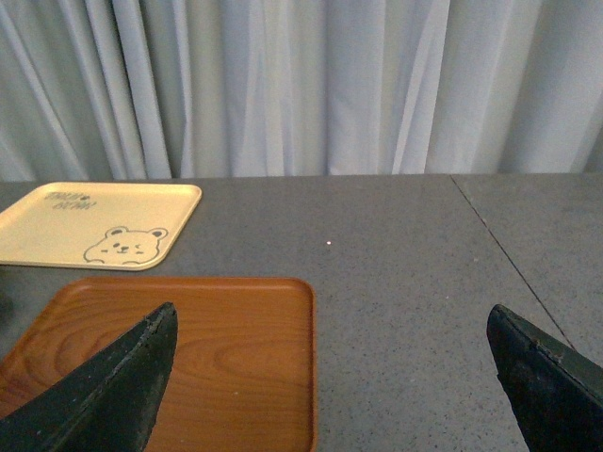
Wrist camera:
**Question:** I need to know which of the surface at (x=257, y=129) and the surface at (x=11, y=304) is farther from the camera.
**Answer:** The surface at (x=257, y=129).

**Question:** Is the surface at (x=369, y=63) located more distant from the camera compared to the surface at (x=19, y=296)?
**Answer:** Yes.

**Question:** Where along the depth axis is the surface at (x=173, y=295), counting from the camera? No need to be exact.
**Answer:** 452 millimetres.

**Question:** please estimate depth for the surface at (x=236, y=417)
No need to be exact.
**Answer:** 321 millimetres.

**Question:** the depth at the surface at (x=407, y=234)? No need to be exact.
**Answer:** 553 millimetres.

